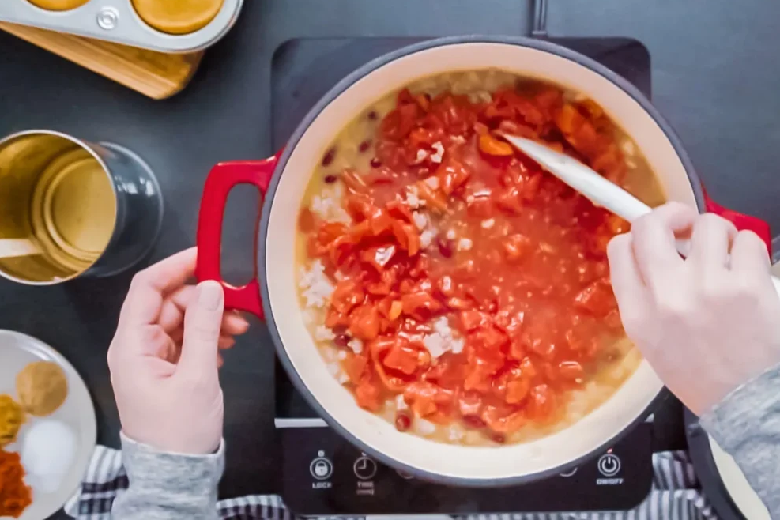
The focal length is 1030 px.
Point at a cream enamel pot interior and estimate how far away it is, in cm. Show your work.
Pixel: (281, 252)
Opposite edges: (314, 405), (577, 54)
Size in pixels = sqrt((577 - 314)^2 + (405 - 54)^2) = 439 px
Physical size ≈ 26.3 cm
Distance = focal length * physical size / size in pixels = 1030 * 26.3 / 439 = 61.7 cm
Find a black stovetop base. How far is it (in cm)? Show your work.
Pixel: (356, 472)
Opposite edges: (364, 38), (477, 512)
Size in pixels = sqrt((477 - 364)^2 + (512 - 38)^2) = 487 px
Physical size ≈ 31.7 cm
Distance = focal length * physical size / size in pixels = 1030 * 31.7 / 487 = 67.0 cm
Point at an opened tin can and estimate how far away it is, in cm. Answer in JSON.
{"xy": [61, 207], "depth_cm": 68.8}
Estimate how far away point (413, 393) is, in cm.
65.3
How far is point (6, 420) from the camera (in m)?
0.684
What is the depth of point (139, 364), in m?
0.613
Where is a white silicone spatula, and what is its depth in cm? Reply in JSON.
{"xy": [634, 207], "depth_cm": 58.6}
